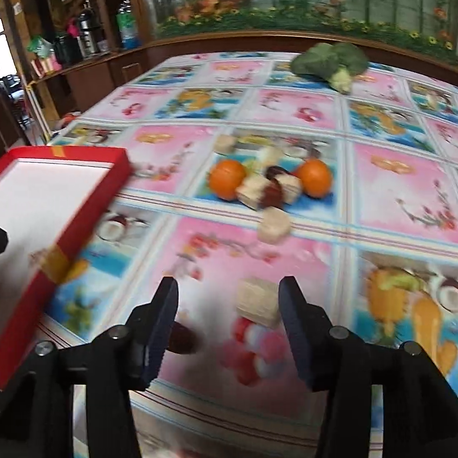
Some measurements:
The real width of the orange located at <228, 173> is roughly 2.7 centimetres.
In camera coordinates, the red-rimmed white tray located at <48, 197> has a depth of 24.7 centimetres.
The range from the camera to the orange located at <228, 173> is 20.2 centimetres.
